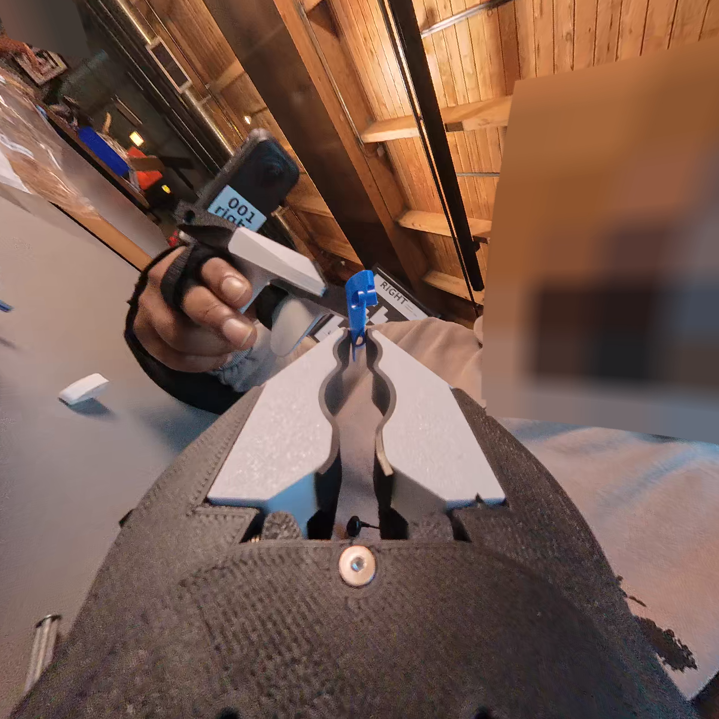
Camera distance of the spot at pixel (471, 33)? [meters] ~2.34 m
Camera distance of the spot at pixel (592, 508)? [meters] ~0.23 m
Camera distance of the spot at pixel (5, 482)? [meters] ~0.12 m
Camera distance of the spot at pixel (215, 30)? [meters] ~4.18 m
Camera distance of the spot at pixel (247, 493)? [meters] ~0.06 m
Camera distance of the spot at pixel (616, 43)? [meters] ~1.81 m
